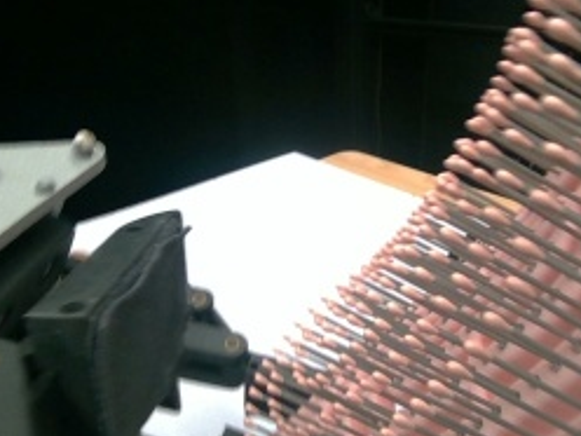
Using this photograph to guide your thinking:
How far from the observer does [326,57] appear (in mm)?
1507

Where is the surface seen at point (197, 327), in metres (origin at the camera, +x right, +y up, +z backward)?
(-0.030, -0.035, -0.169)

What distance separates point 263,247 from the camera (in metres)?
0.462

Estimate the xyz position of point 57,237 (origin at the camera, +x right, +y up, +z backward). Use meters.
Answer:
(-0.062, -0.005, -0.141)

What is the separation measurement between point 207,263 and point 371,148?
120.2 centimetres

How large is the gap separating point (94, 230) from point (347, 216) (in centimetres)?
24.7

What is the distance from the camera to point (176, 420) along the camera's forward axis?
295 millimetres

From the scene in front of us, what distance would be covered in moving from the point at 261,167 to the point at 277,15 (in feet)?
2.886

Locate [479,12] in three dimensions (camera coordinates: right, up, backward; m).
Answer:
(0.535, 0.582, -1.391)

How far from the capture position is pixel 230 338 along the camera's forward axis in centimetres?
16.7

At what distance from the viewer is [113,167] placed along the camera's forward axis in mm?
1233

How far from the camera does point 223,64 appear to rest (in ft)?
4.336

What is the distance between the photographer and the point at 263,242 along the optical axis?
1.543ft

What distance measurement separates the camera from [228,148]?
141.0cm

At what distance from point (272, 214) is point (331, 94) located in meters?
1.121

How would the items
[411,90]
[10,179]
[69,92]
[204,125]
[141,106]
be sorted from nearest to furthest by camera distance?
[10,179]
[69,92]
[141,106]
[204,125]
[411,90]

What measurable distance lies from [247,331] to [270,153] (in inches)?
46.23

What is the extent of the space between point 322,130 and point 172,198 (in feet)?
3.532

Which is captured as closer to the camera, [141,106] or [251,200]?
[251,200]

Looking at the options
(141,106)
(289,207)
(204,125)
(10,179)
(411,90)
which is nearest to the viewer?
(10,179)

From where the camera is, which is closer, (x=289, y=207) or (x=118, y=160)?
(x=289, y=207)

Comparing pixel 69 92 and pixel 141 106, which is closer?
pixel 69 92

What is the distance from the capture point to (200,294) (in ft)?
0.586
